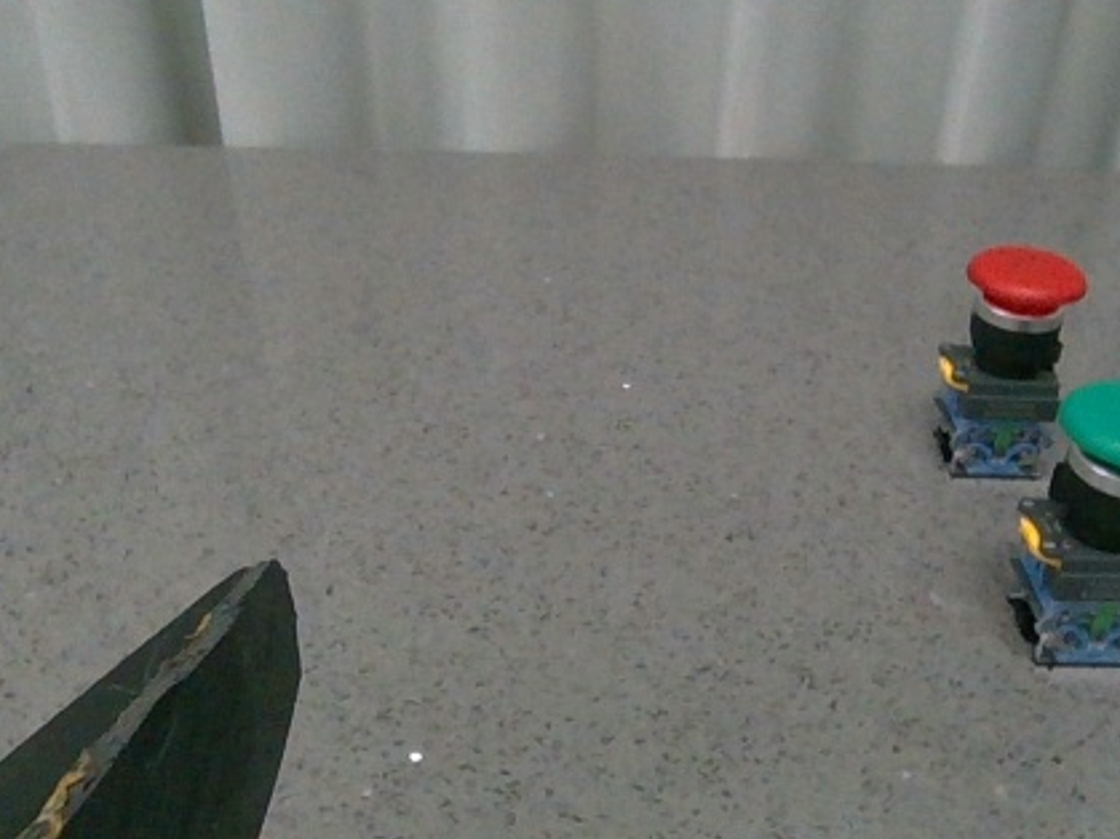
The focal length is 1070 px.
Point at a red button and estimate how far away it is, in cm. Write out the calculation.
Pixel: (1027, 281)
Edge pixels: (971, 281), (1086, 281)
Size in the image = 1086 - 971 = 115 px
Physical size ≈ 3.7 cm
Distance = focal length * physical size / size in the image = 1070 * 3.7 / 115 = 34.4 cm
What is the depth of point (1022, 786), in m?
0.27
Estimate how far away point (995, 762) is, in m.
0.27
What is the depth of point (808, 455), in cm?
39.3
